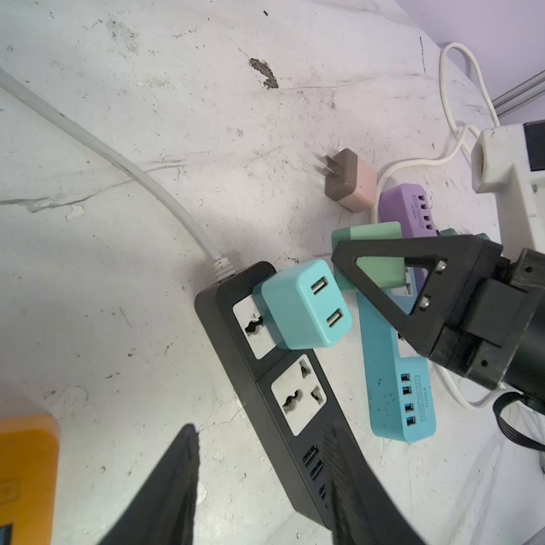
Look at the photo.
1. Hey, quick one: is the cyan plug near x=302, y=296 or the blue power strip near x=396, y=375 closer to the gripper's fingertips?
The cyan plug
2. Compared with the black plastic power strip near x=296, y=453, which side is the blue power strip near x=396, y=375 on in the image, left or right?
Right
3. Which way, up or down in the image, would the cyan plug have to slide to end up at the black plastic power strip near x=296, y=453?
Down
